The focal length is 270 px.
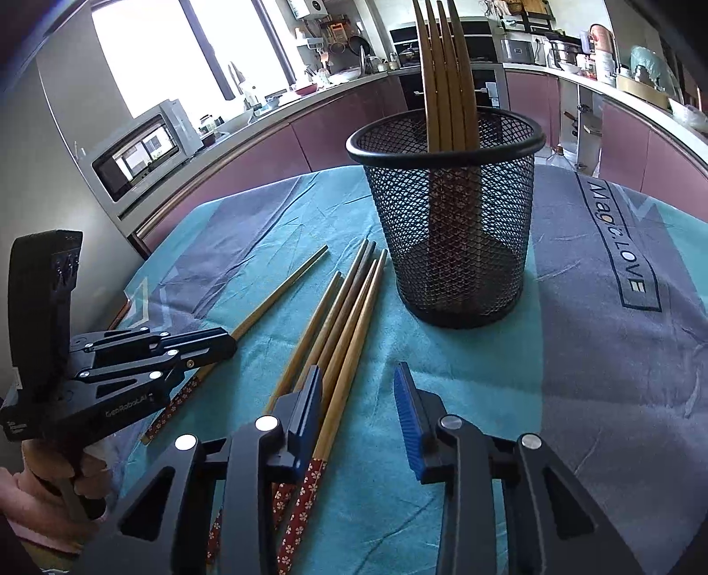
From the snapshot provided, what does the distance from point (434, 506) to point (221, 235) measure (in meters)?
0.356

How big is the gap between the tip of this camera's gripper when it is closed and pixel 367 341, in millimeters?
30

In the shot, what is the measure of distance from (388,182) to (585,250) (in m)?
0.158

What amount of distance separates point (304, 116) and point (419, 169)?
1167mm

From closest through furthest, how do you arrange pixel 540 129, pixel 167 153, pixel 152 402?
pixel 540 129 < pixel 152 402 < pixel 167 153

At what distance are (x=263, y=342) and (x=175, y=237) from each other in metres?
0.363

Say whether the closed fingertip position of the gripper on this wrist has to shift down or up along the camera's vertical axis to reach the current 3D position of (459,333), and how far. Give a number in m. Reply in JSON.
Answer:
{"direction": "up", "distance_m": 0.022}

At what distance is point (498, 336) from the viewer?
129 mm

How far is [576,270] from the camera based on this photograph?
13.4cm

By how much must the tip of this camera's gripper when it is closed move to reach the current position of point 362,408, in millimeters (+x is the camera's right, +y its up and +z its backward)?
(2, -14, 1)

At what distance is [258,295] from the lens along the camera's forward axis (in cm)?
21.0

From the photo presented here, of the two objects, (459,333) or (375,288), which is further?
(375,288)

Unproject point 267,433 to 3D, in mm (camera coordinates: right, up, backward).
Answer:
(-26, -37, -70)

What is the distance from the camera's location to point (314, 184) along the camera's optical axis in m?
0.304

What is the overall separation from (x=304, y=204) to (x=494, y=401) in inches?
10.60

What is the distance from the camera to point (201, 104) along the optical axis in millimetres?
1072

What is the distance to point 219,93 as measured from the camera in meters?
1.140

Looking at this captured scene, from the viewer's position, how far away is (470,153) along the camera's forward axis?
0.068 meters

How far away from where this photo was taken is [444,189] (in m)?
0.085

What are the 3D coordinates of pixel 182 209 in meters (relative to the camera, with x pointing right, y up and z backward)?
(-0.464, 0.260, -0.588)

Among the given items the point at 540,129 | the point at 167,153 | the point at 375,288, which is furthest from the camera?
the point at 167,153

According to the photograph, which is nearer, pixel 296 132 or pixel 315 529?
pixel 315 529

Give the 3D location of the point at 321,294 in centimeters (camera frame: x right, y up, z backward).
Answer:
(-2.4, 0.8, -19.0)

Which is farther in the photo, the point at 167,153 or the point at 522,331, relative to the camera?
the point at 167,153

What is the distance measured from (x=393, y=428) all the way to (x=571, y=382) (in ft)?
0.303

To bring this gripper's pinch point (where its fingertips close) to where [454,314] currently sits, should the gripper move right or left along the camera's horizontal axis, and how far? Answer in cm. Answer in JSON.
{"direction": "right", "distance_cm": 5.0}

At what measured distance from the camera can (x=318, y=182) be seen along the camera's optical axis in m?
0.304
